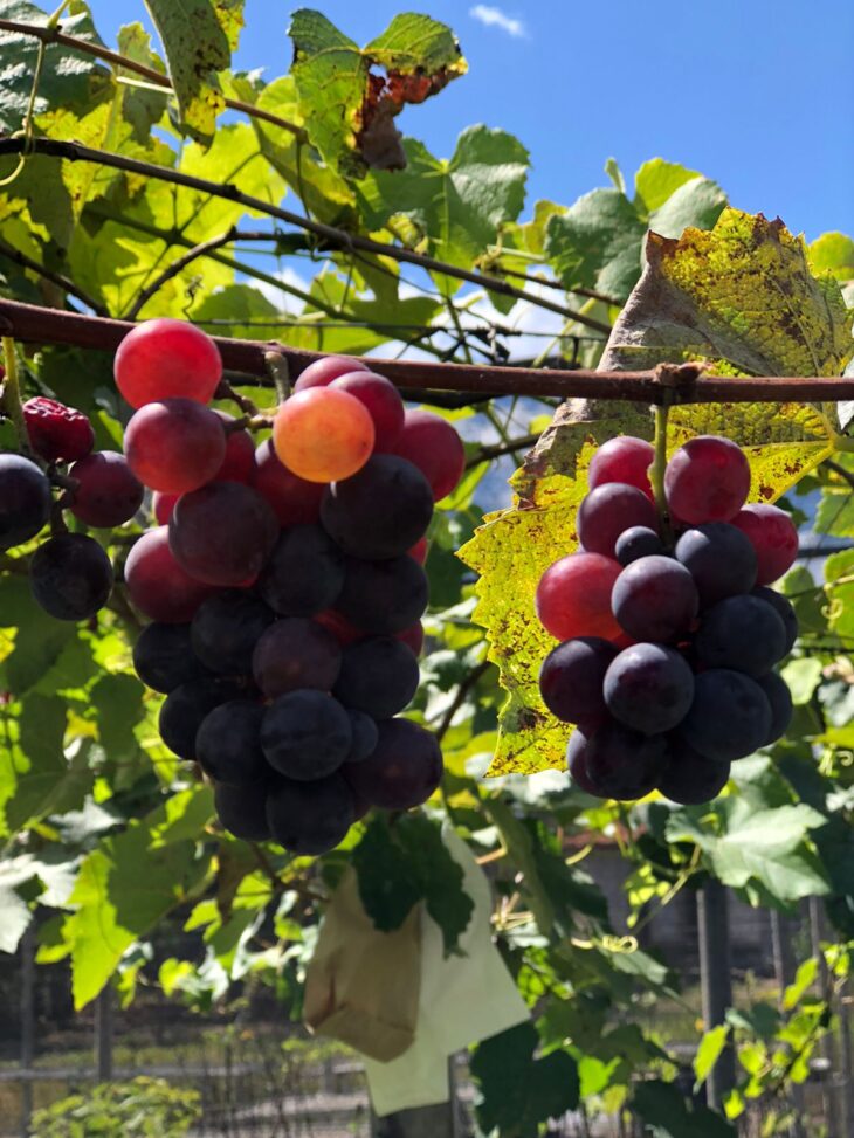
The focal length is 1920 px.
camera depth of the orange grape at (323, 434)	0.410 metres
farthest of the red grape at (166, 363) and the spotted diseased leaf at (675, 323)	the spotted diseased leaf
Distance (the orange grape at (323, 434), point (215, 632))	0.055 metres
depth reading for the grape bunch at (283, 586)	0.427 metres
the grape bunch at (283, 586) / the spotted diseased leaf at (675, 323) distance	0.163 metres
